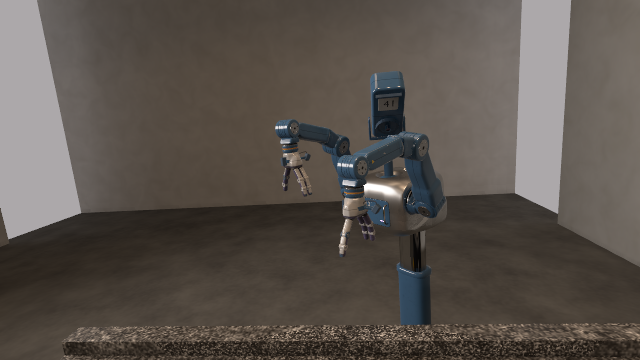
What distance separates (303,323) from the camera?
9.227ft

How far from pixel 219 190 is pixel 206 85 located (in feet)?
6.90

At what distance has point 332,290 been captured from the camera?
10.864 feet

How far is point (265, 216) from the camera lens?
6.05 meters

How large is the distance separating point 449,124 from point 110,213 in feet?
23.37

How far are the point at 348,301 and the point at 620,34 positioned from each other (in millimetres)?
3835

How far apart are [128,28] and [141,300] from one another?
217.24 inches

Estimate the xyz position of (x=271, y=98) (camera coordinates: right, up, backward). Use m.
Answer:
(-0.938, 1.576, -6.492)

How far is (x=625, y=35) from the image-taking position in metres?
3.36

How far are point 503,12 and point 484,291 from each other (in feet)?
16.68

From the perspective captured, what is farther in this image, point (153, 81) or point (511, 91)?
point (153, 81)

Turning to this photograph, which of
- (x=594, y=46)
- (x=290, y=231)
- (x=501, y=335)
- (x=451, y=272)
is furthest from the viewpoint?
(x=290, y=231)

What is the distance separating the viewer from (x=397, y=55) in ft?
20.12

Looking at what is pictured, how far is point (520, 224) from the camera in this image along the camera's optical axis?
186.46 inches

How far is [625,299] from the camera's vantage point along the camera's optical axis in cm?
282.2

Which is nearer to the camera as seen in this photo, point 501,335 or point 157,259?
point 501,335

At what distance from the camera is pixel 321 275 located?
11.947 feet

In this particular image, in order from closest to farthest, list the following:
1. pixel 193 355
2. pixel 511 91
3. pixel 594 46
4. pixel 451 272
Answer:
1. pixel 193 355
2. pixel 451 272
3. pixel 594 46
4. pixel 511 91

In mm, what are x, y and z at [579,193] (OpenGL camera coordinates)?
(3227, -168, -4176)

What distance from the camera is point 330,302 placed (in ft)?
10.17

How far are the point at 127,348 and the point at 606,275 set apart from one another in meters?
4.00

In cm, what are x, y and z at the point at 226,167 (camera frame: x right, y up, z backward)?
(-190.5, 25.5, -684.0)

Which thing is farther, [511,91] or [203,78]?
[203,78]
